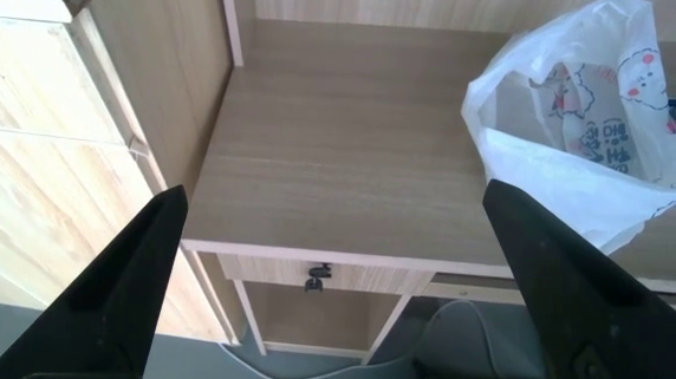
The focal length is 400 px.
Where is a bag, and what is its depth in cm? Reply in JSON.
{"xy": [572, 126], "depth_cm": 56.2}
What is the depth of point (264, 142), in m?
0.547
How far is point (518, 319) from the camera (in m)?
1.134
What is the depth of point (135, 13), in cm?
35.7
